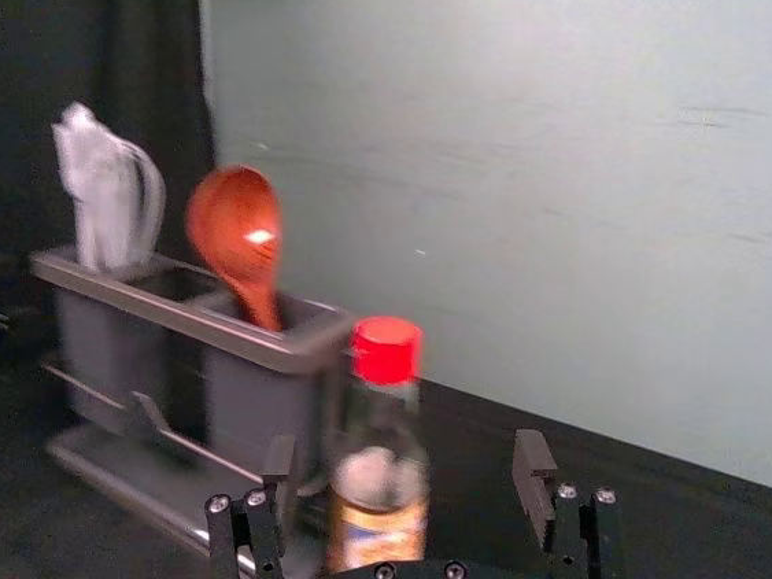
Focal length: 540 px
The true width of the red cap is 32 mm.
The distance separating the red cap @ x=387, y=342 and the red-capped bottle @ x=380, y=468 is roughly 65 mm.
